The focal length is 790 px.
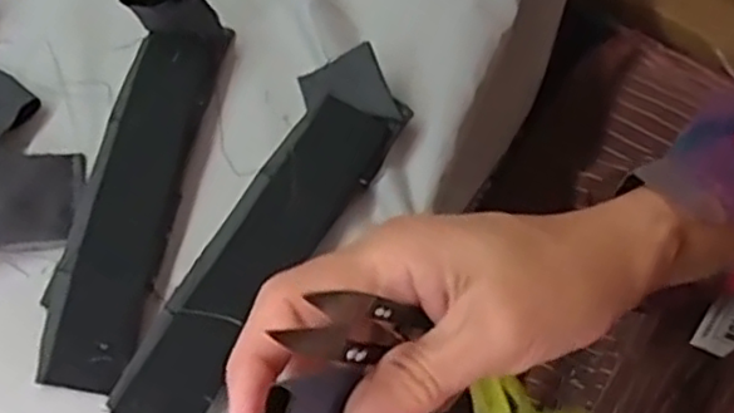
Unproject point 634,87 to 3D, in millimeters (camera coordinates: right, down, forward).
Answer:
(191, -85, 547)

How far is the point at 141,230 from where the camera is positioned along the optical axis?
15.94 inches

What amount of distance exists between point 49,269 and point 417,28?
229 mm

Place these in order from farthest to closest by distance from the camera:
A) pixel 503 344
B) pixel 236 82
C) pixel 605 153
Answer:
pixel 605 153 > pixel 236 82 > pixel 503 344

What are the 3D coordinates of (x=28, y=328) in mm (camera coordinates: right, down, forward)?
(-165, 60, 406)

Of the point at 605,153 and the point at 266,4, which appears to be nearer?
the point at 266,4

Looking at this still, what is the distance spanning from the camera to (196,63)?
423 mm

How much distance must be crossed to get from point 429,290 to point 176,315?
18.3 cm

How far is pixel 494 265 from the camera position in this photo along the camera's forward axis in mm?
235

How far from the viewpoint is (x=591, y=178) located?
52.2 centimetres

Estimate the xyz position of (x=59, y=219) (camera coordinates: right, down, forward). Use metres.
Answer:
(-0.154, 0.006, 0.413)

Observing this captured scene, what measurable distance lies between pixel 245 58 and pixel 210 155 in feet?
0.193

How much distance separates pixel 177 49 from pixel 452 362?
0.258m

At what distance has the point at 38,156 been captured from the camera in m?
0.426

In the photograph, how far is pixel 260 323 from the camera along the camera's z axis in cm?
23.3

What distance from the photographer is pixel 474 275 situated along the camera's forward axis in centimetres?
23.7

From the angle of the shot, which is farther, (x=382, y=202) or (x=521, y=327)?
(x=382, y=202)

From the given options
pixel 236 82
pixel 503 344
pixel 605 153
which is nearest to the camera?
pixel 503 344

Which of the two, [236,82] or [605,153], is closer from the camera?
[236,82]

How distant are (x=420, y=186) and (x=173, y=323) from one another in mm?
138

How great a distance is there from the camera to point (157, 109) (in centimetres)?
41.7

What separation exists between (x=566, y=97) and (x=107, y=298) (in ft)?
1.115

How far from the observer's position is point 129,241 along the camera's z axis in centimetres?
40.3
